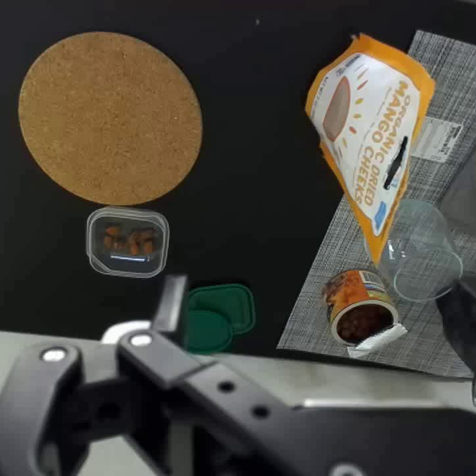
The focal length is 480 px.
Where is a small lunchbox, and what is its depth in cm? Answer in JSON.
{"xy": [96, 254], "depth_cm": 59.4}
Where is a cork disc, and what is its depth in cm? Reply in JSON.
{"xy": [110, 119], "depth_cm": 49.3}
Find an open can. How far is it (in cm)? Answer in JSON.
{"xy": [353, 297], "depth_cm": 57.6}
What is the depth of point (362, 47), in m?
0.434
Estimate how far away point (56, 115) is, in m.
0.490
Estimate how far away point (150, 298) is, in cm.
63.7
